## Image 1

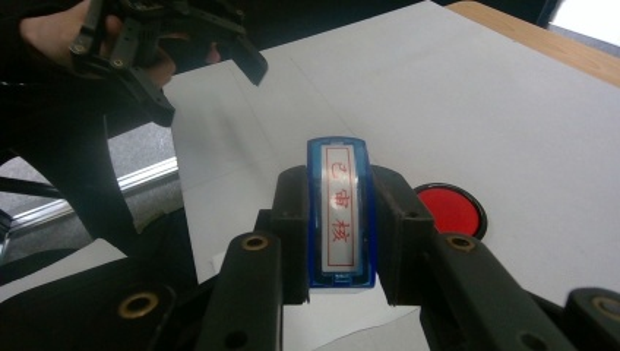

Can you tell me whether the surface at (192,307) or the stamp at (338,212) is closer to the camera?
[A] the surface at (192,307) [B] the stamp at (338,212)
A
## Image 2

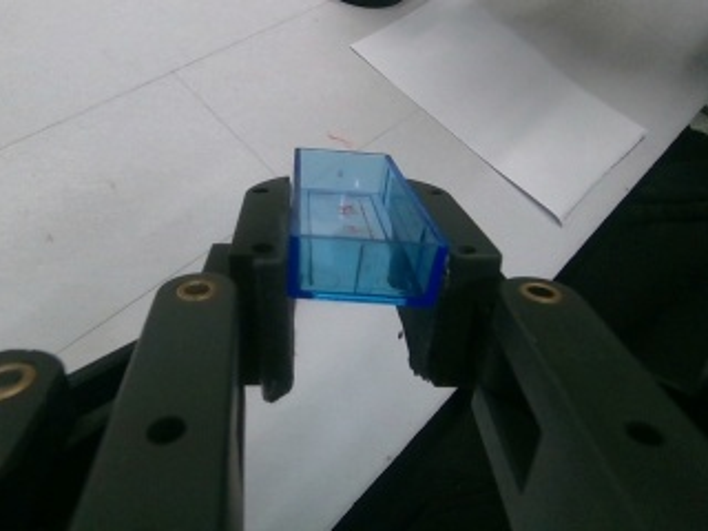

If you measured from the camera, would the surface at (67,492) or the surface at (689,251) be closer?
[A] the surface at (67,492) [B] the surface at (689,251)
A
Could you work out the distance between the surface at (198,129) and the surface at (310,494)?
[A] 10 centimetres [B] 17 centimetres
B
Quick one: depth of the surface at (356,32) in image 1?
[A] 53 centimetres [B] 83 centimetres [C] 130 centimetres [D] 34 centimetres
A
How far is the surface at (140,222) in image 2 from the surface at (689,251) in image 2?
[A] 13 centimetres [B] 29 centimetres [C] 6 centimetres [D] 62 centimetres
B
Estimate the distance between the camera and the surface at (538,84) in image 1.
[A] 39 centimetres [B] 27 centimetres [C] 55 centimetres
A
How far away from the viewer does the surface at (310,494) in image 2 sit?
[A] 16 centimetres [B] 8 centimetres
A
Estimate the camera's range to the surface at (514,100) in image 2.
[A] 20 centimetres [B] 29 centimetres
B
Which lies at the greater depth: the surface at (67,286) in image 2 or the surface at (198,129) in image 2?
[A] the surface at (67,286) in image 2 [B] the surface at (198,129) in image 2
B
